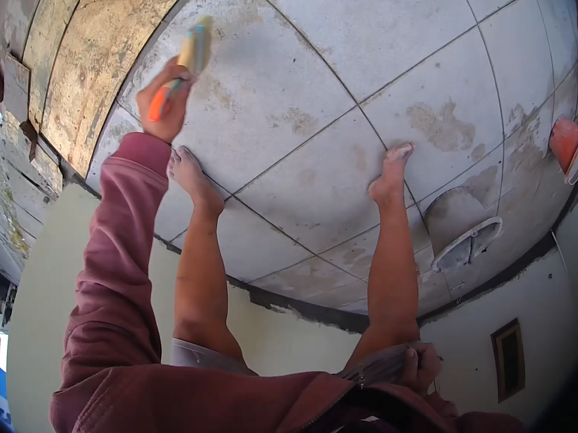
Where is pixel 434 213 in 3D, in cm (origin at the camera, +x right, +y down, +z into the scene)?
(47.9, 0.6, 65.6)

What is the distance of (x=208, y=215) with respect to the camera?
20.67 inches

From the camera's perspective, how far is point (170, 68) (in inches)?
8.28

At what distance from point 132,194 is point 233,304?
750 mm

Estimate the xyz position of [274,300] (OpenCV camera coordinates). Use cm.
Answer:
(-6.8, 42.7, 112.4)

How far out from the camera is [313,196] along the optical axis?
2.092 ft

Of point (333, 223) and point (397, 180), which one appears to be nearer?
point (397, 180)

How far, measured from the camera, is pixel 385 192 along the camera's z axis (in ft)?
1.775

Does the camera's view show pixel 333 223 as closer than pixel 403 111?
No

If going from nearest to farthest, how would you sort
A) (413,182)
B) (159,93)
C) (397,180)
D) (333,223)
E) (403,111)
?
1. (159,93)
2. (403,111)
3. (397,180)
4. (413,182)
5. (333,223)

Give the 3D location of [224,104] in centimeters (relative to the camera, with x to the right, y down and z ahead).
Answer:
(-13.4, -23.2, 43.2)

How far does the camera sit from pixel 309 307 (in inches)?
51.99

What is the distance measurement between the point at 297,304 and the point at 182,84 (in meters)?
1.232

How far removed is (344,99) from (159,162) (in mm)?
378

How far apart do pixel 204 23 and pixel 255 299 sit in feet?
3.400

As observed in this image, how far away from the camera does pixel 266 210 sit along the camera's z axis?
2.198 feet

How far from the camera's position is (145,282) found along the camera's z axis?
0.221m

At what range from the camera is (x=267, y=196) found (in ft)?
2.074

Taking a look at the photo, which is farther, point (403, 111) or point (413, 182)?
point (413, 182)

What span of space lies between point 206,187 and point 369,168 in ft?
1.359

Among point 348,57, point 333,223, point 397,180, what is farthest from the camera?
point 333,223

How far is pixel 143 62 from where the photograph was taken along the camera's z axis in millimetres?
332

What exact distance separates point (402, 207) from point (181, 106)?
504mm
